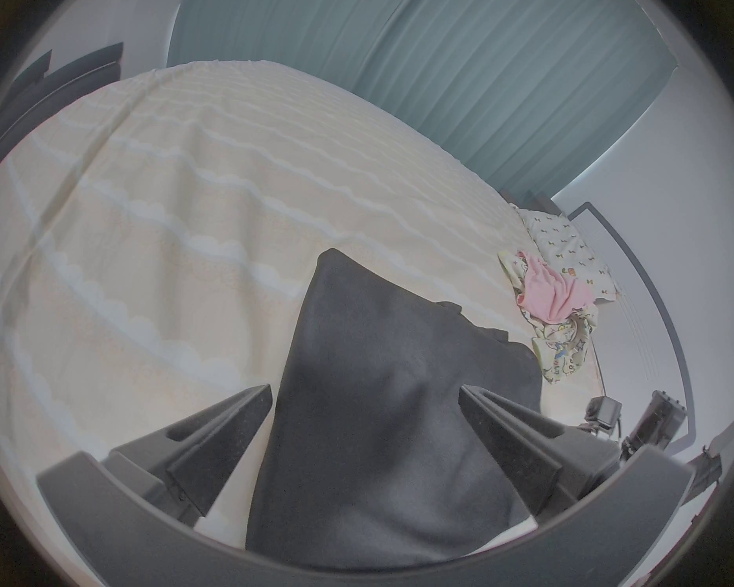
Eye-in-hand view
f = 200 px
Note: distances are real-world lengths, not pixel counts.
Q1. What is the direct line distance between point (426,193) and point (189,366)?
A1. about 43.0 centimetres

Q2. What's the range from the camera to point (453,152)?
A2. about 117.2 centimetres

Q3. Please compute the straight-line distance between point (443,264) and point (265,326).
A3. about 22.6 centimetres

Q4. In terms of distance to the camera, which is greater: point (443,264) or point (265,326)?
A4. point (443,264)

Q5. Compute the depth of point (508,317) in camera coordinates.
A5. about 29.4 centimetres

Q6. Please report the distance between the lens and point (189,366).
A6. about 8.8 centimetres

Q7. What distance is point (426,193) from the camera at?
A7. about 37.1 centimetres

